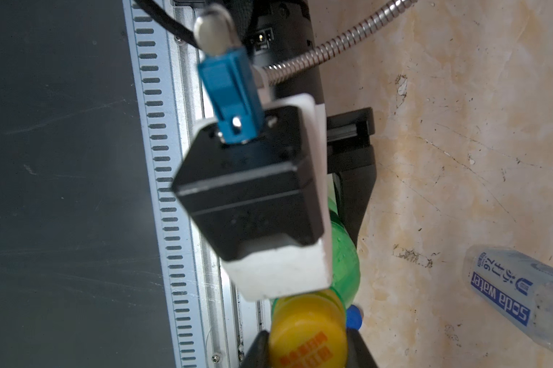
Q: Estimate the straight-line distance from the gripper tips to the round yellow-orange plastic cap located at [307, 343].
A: I estimate 1.7 cm.
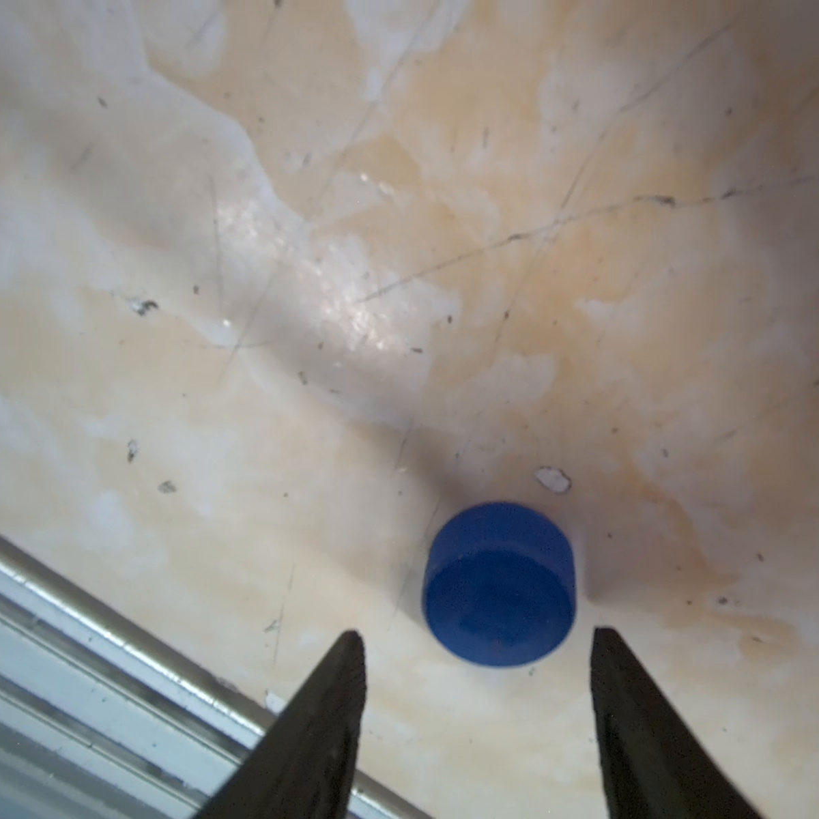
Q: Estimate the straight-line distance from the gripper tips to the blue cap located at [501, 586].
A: I estimate 1.9 cm.
